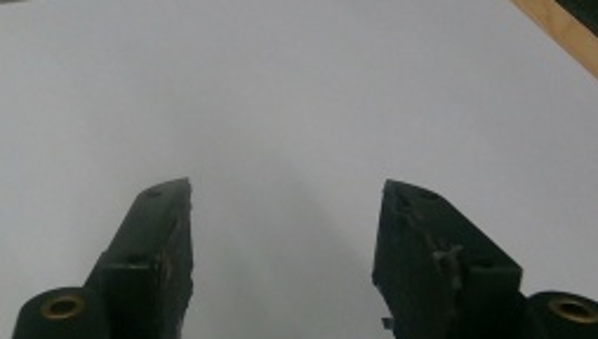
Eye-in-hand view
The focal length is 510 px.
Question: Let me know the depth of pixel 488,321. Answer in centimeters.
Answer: ~7.6 cm

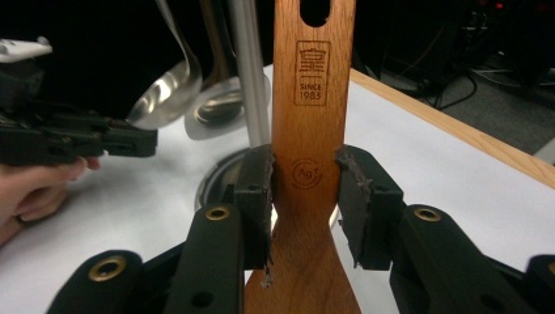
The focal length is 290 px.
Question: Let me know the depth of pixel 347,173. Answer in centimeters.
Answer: ~9.1 cm

